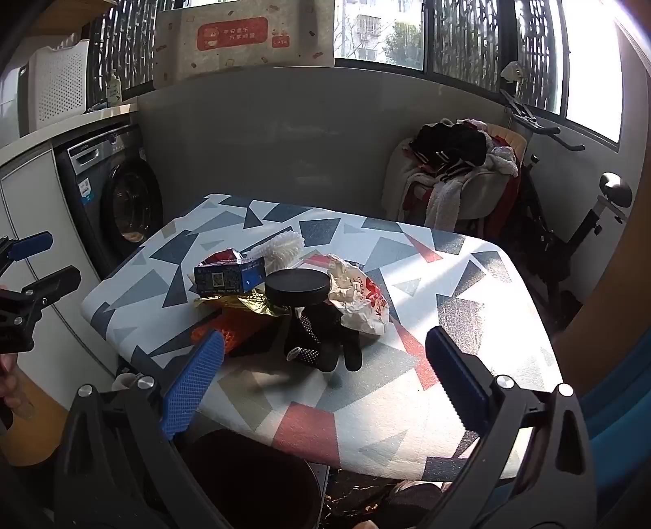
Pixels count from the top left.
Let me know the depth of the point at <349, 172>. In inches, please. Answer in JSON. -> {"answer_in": 52.2}
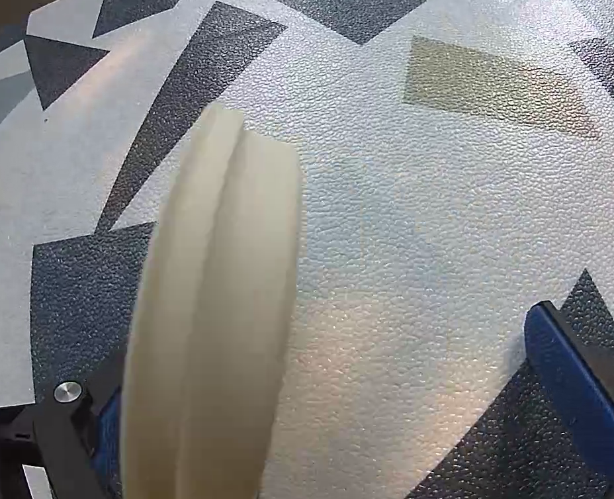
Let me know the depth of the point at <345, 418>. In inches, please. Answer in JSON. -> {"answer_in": 4.3}
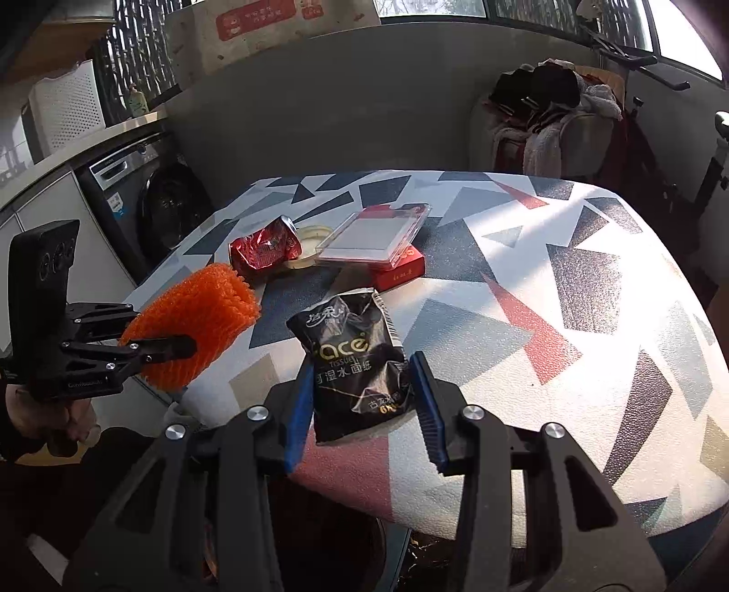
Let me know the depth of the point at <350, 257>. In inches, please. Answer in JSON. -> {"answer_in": 11.8}
